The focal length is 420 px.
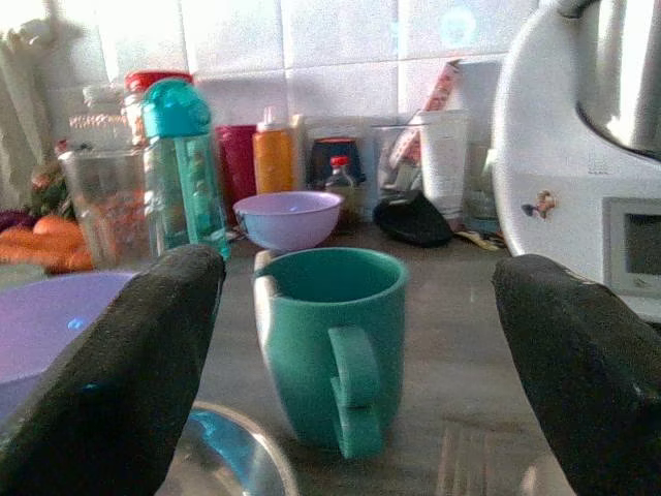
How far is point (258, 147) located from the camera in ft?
2.039

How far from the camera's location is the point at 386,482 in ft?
0.653

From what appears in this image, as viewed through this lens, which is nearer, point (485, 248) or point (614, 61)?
point (614, 61)

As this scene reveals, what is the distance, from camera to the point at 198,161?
1.532 ft

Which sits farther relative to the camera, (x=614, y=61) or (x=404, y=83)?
(x=404, y=83)

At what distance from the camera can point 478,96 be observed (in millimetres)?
602

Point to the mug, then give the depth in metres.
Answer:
[332, 346], 0.187 metres

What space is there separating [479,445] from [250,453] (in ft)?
0.389

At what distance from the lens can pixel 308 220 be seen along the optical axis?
51.2cm

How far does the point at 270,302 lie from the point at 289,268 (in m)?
0.053

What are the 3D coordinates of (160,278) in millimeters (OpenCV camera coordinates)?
(-31, 7, 76)

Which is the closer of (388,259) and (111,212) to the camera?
(388,259)

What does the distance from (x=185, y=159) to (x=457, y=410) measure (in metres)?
0.368

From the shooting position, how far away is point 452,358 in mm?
300

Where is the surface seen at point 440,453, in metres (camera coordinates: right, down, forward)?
(0.057, 0.109, 0.214)

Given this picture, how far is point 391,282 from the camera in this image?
23.0 centimetres

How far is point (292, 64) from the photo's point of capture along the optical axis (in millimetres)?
691

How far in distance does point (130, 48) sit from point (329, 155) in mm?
444
